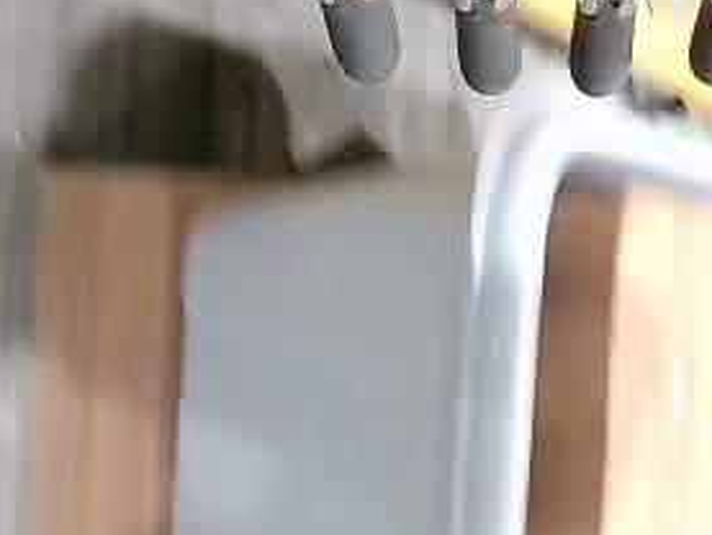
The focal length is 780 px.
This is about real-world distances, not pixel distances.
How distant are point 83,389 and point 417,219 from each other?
30.7 centimetres

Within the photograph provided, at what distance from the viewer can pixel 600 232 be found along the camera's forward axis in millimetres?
327

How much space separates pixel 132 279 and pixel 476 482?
0.955ft

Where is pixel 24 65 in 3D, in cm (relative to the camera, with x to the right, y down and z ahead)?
(-23.6, -15.0, 62.6)

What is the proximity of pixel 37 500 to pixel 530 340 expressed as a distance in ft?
1.320

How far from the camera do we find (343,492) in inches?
14.65

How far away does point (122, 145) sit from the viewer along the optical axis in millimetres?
684

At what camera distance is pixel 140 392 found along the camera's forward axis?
0.522m

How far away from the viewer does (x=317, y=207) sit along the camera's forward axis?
1.296 ft

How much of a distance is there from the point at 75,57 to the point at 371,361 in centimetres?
41.9

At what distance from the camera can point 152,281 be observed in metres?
0.515

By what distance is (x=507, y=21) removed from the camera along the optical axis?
14.2 centimetres

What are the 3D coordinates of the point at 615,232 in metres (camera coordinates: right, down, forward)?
(0.113, -0.015, 0.323)

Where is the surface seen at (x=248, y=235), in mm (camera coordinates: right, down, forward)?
(-55, -18, 438)

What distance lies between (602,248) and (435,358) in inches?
3.44

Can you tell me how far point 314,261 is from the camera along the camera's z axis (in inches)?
15.51

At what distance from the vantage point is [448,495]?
1.038 feet

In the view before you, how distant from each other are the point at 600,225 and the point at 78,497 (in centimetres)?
39.5
